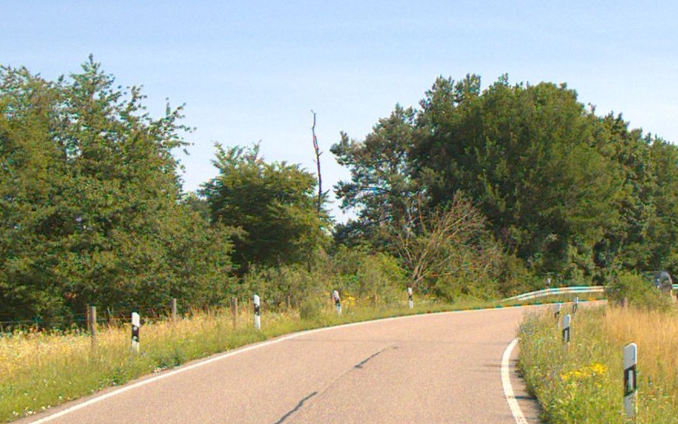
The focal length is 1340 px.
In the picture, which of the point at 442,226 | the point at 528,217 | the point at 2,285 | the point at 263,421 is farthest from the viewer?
the point at 528,217

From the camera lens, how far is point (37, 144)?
50.9 metres

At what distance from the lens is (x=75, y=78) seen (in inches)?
2255

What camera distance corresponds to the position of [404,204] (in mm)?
76777

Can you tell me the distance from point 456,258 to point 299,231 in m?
15.8

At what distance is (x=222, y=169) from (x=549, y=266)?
82.3 feet

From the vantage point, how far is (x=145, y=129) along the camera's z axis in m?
53.8

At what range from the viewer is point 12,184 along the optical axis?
49.8 metres

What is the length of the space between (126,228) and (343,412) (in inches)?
1482

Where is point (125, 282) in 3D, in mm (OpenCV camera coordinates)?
(-8065, 2529, 50564)

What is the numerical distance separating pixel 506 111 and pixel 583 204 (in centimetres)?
691

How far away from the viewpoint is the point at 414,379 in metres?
20.8

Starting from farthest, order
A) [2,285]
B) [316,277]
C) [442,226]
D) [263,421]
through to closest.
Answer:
[442,226], [316,277], [2,285], [263,421]

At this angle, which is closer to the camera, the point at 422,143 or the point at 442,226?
the point at 442,226

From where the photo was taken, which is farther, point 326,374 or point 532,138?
point 532,138

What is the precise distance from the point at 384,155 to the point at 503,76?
829 cm

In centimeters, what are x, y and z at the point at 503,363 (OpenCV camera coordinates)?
(304, 267, 2469)

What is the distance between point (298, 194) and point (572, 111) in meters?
25.5

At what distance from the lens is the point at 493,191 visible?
79963 millimetres

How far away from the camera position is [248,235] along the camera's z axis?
53398mm

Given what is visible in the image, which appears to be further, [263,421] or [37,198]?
[37,198]

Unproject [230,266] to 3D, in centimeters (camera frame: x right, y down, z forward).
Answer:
(-470, 226, 5818)

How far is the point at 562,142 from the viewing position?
77639mm
